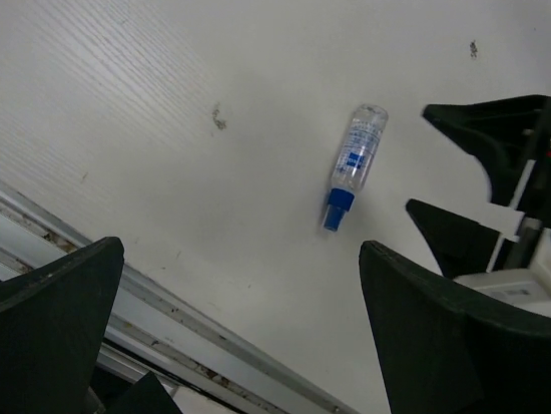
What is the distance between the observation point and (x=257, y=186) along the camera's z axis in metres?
0.349

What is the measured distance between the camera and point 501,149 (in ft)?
0.754

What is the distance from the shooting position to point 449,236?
1.075 ft

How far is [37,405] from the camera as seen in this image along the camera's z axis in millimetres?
90

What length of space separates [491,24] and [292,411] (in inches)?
20.33

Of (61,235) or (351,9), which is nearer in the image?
(61,235)

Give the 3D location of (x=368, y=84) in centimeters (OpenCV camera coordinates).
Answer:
(9.5, -12.6, 40.8)

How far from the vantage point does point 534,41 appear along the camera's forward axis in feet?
1.808

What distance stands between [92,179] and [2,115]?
0.235 feet

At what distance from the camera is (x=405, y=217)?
0.439 m

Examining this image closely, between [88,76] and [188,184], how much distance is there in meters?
0.110

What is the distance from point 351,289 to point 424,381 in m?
0.315

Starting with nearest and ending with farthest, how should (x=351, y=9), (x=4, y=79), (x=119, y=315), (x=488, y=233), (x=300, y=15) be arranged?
1. (x=4, y=79)
2. (x=119, y=315)
3. (x=488, y=233)
4. (x=300, y=15)
5. (x=351, y=9)

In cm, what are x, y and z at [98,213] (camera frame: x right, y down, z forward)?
(-13.2, 0.4, 28.5)

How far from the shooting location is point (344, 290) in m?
0.400

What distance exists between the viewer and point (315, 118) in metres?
0.377

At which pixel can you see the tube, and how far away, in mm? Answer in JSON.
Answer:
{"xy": [353, 160], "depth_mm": 368}

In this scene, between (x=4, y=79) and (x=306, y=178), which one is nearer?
(x=4, y=79)
